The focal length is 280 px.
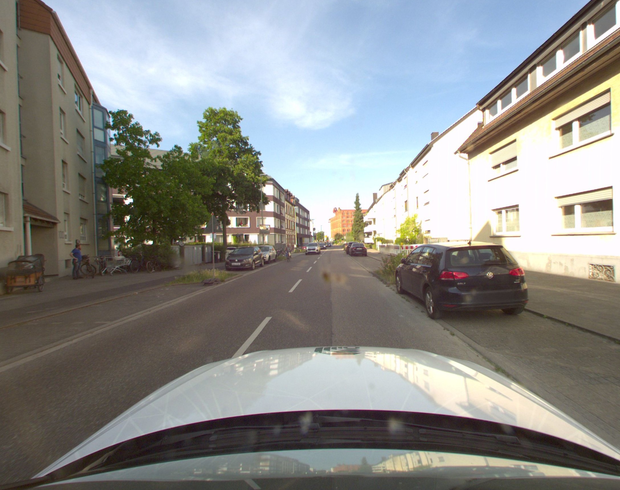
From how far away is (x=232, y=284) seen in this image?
1127 centimetres

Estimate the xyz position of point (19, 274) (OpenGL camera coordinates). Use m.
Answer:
(-9.58, -0.97, -10.08)

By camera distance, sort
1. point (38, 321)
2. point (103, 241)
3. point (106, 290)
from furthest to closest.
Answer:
1. point (103, 241)
2. point (106, 290)
3. point (38, 321)

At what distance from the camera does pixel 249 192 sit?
1177 inches

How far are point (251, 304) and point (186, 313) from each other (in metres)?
1.48

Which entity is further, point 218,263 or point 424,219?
point 424,219

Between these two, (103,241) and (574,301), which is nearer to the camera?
(574,301)

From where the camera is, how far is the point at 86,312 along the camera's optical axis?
7.27m

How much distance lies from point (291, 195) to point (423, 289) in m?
64.0

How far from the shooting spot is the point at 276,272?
1530 cm

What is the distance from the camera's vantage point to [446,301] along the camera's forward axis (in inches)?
185

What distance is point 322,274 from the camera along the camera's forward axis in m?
13.3

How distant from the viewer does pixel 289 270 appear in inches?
624

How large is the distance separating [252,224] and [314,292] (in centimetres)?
4163

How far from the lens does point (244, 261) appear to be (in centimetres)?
1677

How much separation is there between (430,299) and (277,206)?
51.5 metres

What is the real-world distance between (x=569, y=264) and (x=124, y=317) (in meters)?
12.9

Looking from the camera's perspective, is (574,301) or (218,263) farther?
(218,263)

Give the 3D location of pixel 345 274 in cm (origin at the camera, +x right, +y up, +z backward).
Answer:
(175, -138, -1306)

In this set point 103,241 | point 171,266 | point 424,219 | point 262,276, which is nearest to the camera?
point 262,276

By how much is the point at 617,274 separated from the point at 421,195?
70.8ft

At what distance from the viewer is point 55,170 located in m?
15.0

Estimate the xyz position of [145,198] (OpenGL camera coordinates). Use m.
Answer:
(-10.68, 3.04, -19.17)
